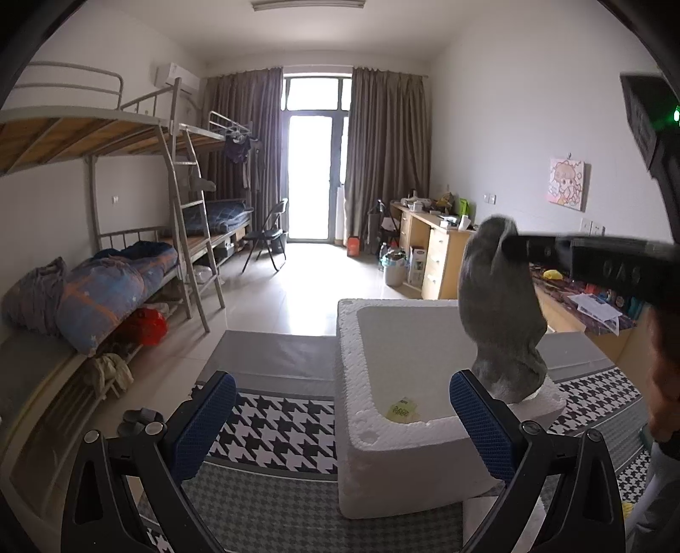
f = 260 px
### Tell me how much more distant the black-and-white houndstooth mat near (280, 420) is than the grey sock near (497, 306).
The range offset of the black-and-white houndstooth mat near (280, 420) beyond the grey sock near (497, 306) is 0.15 m.

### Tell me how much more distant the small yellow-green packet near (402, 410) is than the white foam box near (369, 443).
The range offset of the small yellow-green packet near (402, 410) beyond the white foam box near (369, 443) is 0.14 m.

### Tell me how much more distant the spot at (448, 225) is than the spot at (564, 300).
The range offset of the spot at (448, 225) beyond the spot at (564, 300) is 1.02 m.

